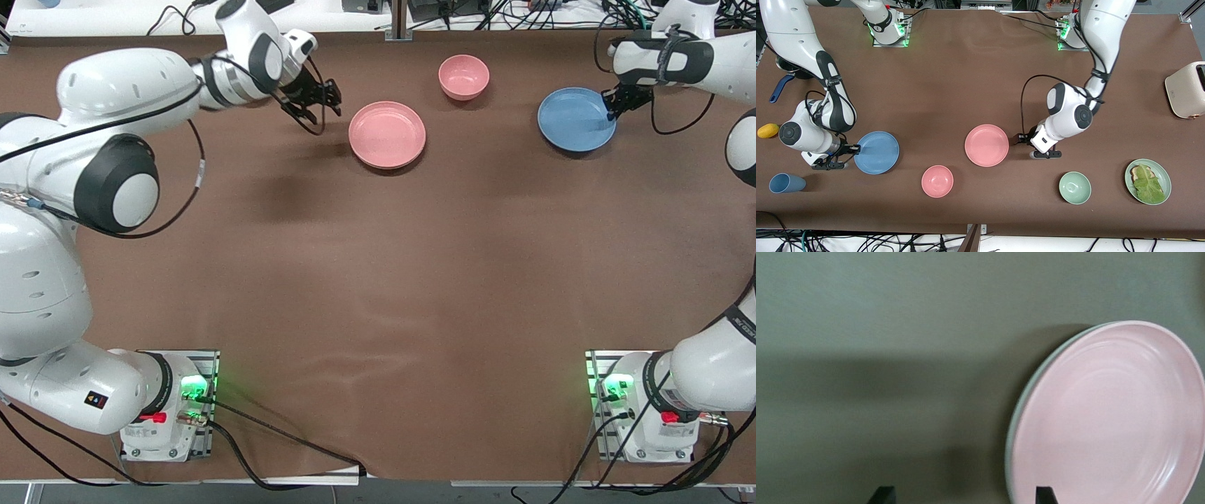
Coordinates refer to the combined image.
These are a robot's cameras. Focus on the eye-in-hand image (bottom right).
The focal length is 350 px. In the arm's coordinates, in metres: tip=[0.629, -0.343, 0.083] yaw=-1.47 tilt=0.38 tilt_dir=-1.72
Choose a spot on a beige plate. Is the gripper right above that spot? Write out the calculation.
Beige plate: pixel (1010, 442)
Where the gripper would land: (927, 439)
Gap right in the image ≈ 0.057 m
Gap up in the image ≈ -0.005 m
Image right, in the arm's axes = (cos(yaw), sin(yaw)) = (cos(-1.47), sin(-1.47)) = (0.101, -0.995)
Image up, in the arm's axes = (-sin(yaw), cos(yaw)) = (0.995, 0.101)
Move = gap right * image right + gap up * image up = 0.057 * (0.101, -0.995) + (-0.005) * (0.995, 0.101) = (0.001, -0.057) m
Target = tip + move = (0.629, -0.343) + (0.001, -0.057) = (0.630, -0.400) m
Length of the move = sqrt(0.001^2 + (-0.057)^2) = 0.057 m
Lined up (within 0.02 m)? 0.057 >= 0.02, so no
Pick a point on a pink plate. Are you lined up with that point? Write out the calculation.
Pink plate: pixel (1119, 431)
Where the gripper would land: (927, 439)
Gap right in the image ≈ 0.163 m
Gap up in the image ≈ -0.016 m, after correcting for the viewing angle (in raw pixels, the point is above the landing spot)
Image right, in the arm's axes = (cos(yaw), sin(yaw)) = (cos(-1.47), sin(-1.47)) = (0.101, -0.995)
Image up, in the arm's axes = (-sin(yaw), cos(yaw)) = (0.995, 0.101)
Move = gap right * image right + gap up * image up = 0.163 * (0.101, -0.995) + (-0.016) * (0.995, 0.101) = (0.001, -0.164) m
Target = tip + move = (0.629, -0.343) + (0.001, -0.164) = (0.630, -0.507) m
Length of the move = sqrt(0.001^2 + (-0.164)^2) = 0.164 m
Lined up (within 0.02 m)? 0.164 >= 0.02, so no
